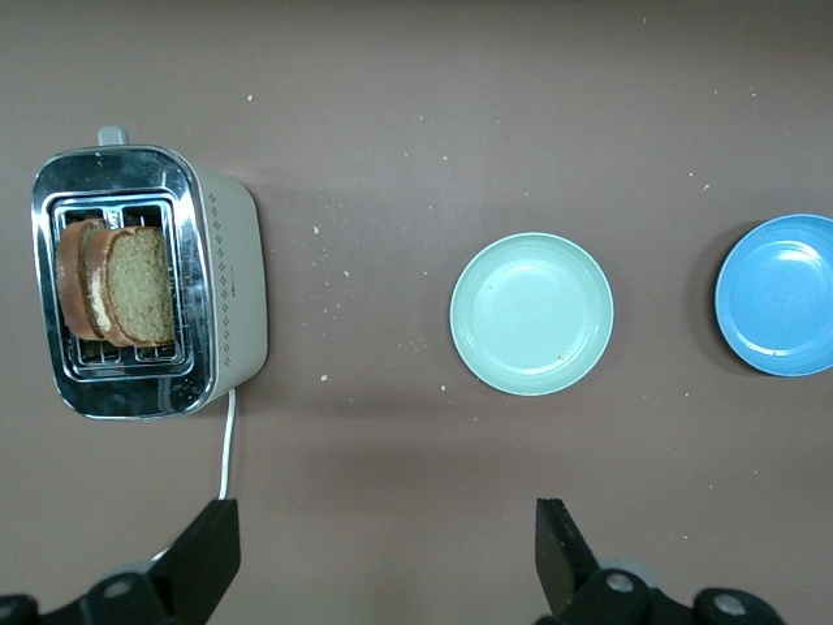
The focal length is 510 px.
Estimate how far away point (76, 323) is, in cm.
41.3
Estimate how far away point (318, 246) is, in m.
0.624
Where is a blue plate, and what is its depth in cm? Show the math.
Pixel: (773, 298)
Edge pixels: (774, 220), (774, 374)
Apparent span = 374 - 220 = 154 px
Real span ≈ 19.0 cm
Distance from the camera = focal length · real span / apparent span = 510 · 19.0 / 154 = 62.9 cm
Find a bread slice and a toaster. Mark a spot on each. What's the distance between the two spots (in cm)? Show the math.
Bread slice: at (128, 283), depth ≈ 42.7 cm
Toaster: at (120, 182), depth ≈ 44.0 cm
Gap in the image plane ≈ 9.0 cm
Depth gap = 44.0 - 42.7 = 1.3 cm
Total distance = √(gap in the image plane² + depth gap²) = √(9.0² + 1.3²) = 9.1 cm
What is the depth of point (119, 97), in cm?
60.7
